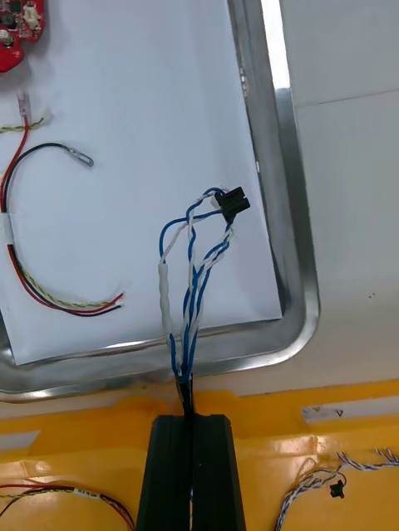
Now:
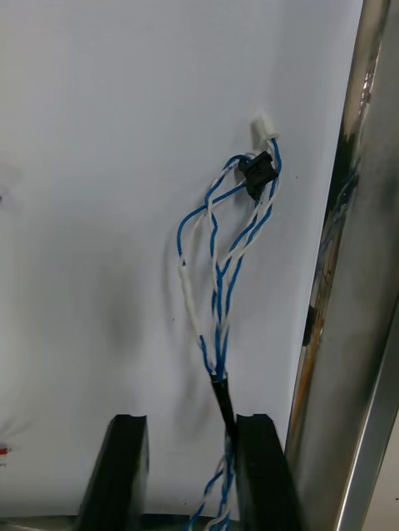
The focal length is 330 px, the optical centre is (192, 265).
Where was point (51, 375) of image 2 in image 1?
[137, 252]
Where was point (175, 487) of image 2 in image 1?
[221, 312]
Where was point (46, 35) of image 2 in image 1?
[97, 85]
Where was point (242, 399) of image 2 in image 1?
[242, 245]
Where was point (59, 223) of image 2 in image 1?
[122, 169]
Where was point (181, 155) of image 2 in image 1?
[169, 118]
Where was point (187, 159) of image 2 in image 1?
[173, 119]
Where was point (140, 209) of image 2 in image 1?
[158, 151]
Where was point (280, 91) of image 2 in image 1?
[207, 72]
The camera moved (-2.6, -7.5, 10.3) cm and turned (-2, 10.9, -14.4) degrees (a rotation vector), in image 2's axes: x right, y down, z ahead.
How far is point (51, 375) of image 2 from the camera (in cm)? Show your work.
In image 1: (137, 252)
Lens distortion: small
With the camera's turn undone = (137, 252) rotated by (2, -10.9, 14.4) degrees = (77, 217)
Disparity in y = 217 − 375 = -158 px
Pixels from centre = 217 − 265 = -48 px
Depth = (focal length × move down − pixels from centre × move ahead) ÷ disparity = (330 × (-7.5) − (-48) × 10.3) ÷ (-158) = (-2475 − (-494.4)) ÷ (-158) = -1980.6 ÷ (-158) = 12.5 cm
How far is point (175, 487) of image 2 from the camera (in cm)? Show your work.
In image 1: (221, 312)
Lens distortion: too large to triangulate
Depth by eye ≈ 14.7 cm
